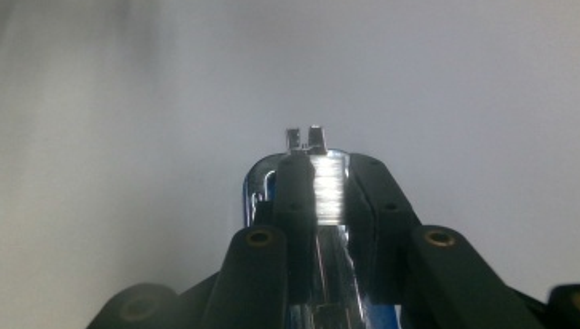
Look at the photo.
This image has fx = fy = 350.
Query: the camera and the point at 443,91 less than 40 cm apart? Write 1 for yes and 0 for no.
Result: 1
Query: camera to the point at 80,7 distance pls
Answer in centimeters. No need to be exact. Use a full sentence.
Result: The depth of the point at 80,7 is 24 cm.
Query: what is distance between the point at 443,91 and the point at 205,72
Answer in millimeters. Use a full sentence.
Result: Taking depth into account, the point at 443,91 and the point at 205,72 are 139 mm apart.
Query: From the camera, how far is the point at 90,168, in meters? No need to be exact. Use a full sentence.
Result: Relative to the camera, the point at 90,168 sits at a depth of 0.18 m.
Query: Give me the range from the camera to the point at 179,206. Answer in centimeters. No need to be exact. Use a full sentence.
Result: Along the camera's viewing axis, the point at 179,206 is 17 cm out.
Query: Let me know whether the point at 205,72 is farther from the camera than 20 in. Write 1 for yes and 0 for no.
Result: 0
